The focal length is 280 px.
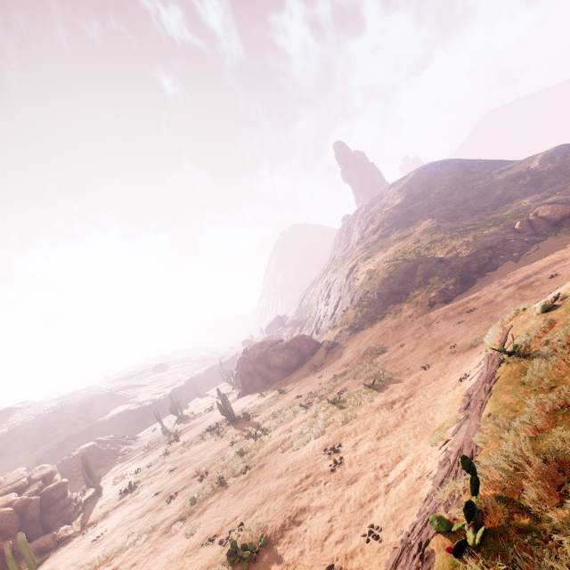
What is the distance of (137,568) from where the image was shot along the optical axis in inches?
396

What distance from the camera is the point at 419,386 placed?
12.6 m

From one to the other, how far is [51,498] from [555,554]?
2818 centimetres

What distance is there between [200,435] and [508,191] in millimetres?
54438

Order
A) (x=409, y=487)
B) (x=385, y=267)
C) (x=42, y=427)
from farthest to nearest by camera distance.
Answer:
1. (x=42, y=427)
2. (x=385, y=267)
3. (x=409, y=487)

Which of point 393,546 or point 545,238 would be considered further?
point 545,238

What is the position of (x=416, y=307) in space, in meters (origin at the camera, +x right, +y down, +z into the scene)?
(12.06, 2.08, 26.16)

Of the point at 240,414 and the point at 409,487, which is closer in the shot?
the point at 409,487

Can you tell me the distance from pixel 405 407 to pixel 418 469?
174 inches

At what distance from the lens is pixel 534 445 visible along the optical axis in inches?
125

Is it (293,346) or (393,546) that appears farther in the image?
(293,346)

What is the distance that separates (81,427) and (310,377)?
58.8 meters

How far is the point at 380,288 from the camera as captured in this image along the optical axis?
105ft

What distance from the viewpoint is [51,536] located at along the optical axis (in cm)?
1652

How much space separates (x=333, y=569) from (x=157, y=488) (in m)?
15.3

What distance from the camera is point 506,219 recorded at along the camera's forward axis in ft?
115

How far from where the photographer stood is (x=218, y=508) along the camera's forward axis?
36.8ft

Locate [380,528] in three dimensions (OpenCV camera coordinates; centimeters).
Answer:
(211, 538, 629)

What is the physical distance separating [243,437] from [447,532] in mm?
17560

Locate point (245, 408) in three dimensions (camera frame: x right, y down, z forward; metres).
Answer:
(-3.64, 11.33, 26.19)

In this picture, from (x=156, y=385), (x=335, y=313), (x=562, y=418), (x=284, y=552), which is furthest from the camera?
(x=156, y=385)

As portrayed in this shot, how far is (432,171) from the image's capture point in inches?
2584

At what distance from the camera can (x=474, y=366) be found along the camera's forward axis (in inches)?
431
